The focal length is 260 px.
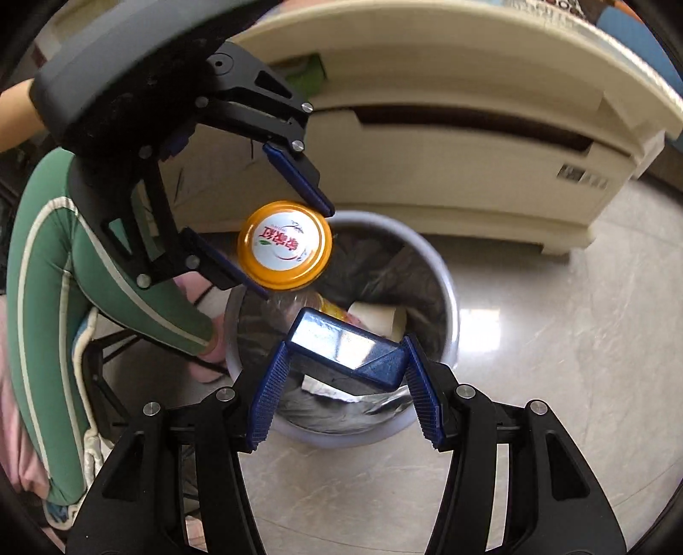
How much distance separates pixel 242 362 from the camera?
9.93 inches

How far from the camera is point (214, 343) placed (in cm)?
40.8

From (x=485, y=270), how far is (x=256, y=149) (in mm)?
598

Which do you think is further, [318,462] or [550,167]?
[318,462]

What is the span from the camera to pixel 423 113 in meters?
0.24

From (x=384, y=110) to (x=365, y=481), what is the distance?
1.796 feet

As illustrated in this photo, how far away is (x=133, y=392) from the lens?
1.659ft

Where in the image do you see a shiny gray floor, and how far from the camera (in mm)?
(555, 384), 333 mm

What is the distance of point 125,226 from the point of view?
0.09 m

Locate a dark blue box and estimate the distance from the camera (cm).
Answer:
[342, 344], 10.5 cm

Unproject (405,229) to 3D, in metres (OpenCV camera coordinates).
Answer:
(0.060, -0.047, 0.249)

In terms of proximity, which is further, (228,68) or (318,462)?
(318,462)

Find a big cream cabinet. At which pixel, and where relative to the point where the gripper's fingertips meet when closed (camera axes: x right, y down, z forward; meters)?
[427,171], offset (0.114, -0.183, 0.199)

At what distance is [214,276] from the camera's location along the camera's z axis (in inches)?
4.75

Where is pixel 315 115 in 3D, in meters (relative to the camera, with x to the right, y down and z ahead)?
(-0.034, -0.194, 0.272)

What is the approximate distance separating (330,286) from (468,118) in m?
0.28

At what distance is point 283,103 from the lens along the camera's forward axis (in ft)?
0.40

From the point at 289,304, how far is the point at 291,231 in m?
0.17

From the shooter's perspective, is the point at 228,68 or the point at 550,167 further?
the point at 550,167

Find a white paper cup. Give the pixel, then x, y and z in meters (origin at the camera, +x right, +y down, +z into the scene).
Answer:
(378,320), at (0.049, 0.061, 0.370)

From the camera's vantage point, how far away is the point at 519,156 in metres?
0.25
